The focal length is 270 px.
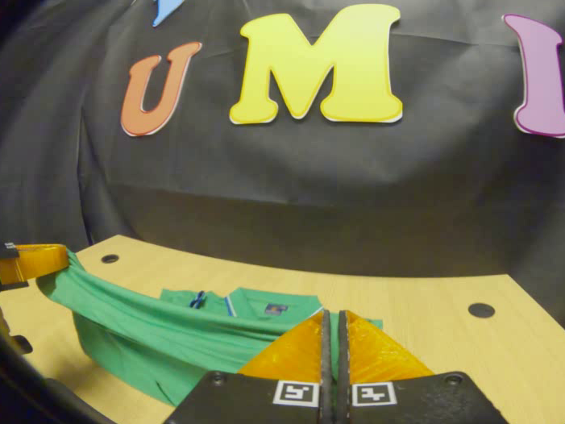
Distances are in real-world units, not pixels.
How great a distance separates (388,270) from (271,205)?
294mm

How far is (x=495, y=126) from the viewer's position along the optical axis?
0.317 meters

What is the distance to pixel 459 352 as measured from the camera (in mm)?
259

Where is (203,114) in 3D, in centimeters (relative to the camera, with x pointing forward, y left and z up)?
(55.4, 19.9, 25.5)

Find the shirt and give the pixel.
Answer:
(159, 343)

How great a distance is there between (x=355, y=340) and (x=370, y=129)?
0.419 meters

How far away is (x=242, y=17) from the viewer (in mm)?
487

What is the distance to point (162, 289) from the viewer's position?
47.6 centimetres

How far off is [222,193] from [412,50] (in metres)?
0.521

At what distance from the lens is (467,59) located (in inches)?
12.19

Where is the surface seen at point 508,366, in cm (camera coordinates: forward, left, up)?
(19.0, -29.4, -26.4)

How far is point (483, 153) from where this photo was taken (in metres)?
0.345

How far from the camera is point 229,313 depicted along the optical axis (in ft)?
1.350

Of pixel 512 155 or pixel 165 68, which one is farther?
pixel 165 68

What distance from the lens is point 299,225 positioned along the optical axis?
523mm

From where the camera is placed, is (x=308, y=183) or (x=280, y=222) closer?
(x=308, y=183)

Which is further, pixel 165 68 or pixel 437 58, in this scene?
pixel 165 68

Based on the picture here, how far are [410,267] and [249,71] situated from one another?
0.605 meters
